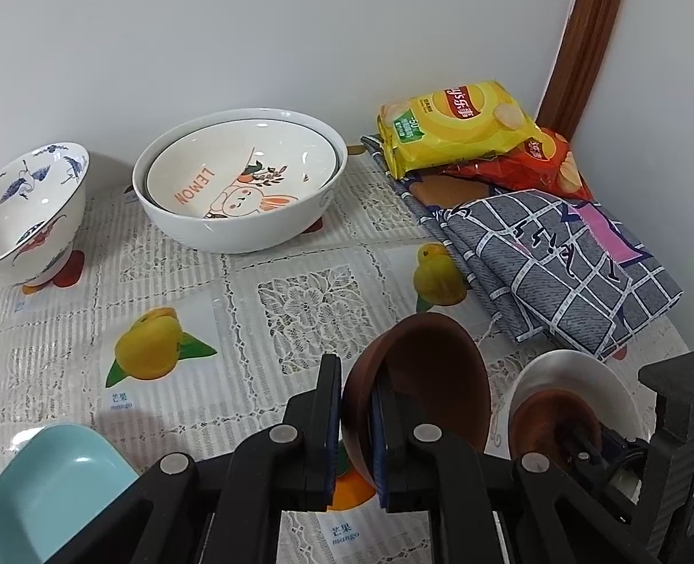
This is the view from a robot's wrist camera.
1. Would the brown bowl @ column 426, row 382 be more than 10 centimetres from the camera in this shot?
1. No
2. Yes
2
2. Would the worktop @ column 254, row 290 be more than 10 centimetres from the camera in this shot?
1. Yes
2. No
1
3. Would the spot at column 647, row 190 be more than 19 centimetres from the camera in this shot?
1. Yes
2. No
1
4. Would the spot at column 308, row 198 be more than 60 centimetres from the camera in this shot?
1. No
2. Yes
1
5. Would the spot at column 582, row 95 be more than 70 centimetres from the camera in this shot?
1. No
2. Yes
1
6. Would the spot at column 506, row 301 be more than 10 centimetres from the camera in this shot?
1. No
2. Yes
2
